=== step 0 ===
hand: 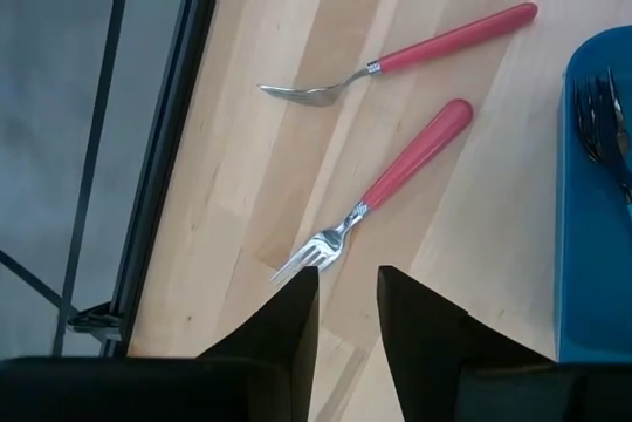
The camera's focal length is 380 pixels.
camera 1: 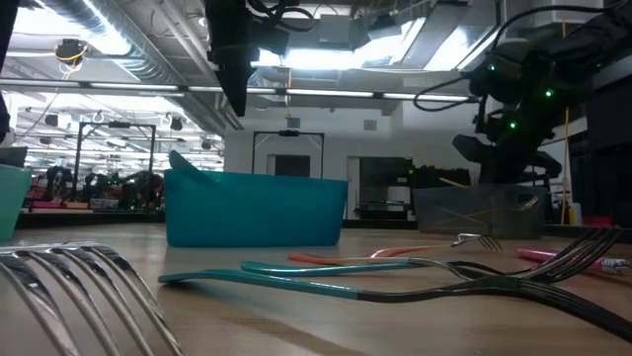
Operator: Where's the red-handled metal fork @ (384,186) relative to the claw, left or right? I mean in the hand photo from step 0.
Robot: From what I can see, right.
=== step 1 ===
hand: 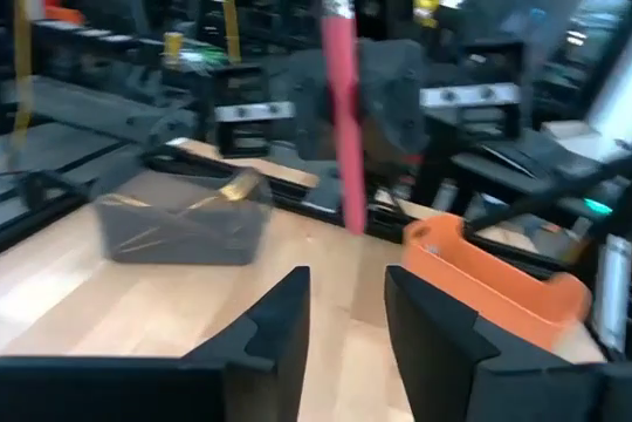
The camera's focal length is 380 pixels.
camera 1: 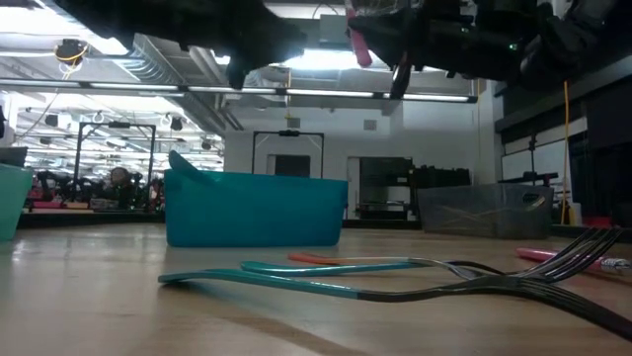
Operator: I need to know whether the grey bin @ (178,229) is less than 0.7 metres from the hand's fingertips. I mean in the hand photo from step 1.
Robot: yes
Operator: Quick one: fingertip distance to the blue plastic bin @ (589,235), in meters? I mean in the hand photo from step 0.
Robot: Estimated at 0.202 metres.
